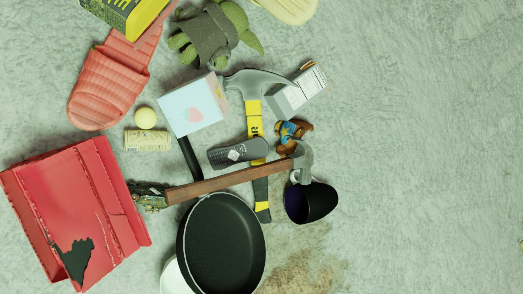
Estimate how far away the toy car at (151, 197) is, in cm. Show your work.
Edge pixels: (127, 186), (170, 186)
True size ~ 8.0 cm
Size in the image = 170 - 127 = 43 px
Focal length ~ 370 px
Distance = focal length * true size / size in the image = 370 * 8.0 / 43 = 68.8 cm
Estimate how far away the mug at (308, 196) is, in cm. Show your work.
Edge pixels: (301, 169), (301, 224)
True size ~ 11.9 cm
Size in the image = 224 - 169 = 55 px
Distance = focal length * true size / size in the image = 370 * 11.9 / 55 = 80.1 cm
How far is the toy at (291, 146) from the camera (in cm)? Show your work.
Edge pixels: (274, 129), (313, 129)
True size ~ 8.5 cm
Size in the image = 313 - 274 = 39 px
Distance = focal length * true size / size in the image = 370 * 8.5 / 39 = 80.6 cm
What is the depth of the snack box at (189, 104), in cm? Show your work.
Edge pixels: (165, 118), (224, 92)
True size ~ 11.4 cm
Size in the image = sqrt((224 - 165)**2 + (118 - 92)**2) = 64 px
Distance = focal length * true size / size in the image = 370 * 11.4 / 64 = 65.9 cm
